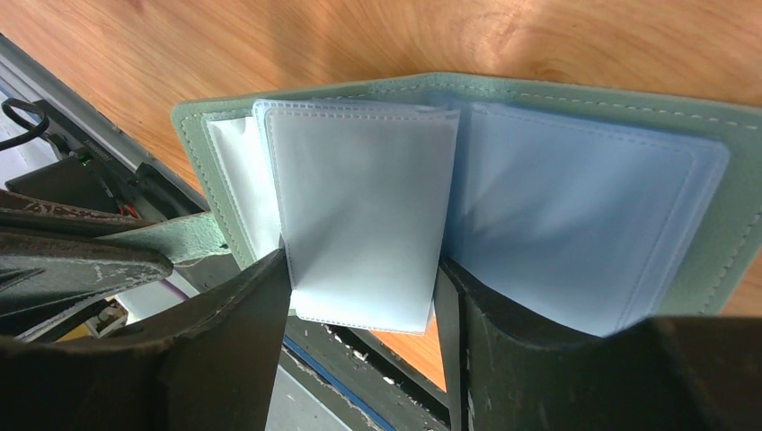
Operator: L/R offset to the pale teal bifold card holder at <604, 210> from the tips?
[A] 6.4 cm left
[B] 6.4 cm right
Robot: B
